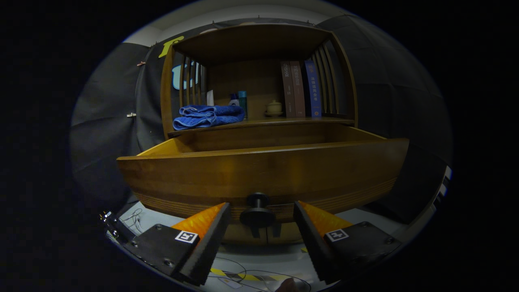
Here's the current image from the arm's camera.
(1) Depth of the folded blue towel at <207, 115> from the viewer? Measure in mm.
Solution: 316 mm
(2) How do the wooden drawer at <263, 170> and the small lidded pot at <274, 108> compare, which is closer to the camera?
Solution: the wooden drawer
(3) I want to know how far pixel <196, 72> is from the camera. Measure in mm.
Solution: 447 mm
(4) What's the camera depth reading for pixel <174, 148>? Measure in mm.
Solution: 307 mm
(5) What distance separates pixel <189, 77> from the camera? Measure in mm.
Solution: 387 mm
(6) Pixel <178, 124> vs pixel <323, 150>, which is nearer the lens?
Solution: pixel <323, 150>
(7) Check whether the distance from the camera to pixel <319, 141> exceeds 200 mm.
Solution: yes
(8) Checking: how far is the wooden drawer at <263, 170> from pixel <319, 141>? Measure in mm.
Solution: 358 mm
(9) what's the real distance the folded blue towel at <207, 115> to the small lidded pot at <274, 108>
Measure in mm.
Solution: 301 mm
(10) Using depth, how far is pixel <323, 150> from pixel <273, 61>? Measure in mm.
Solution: 658 mm
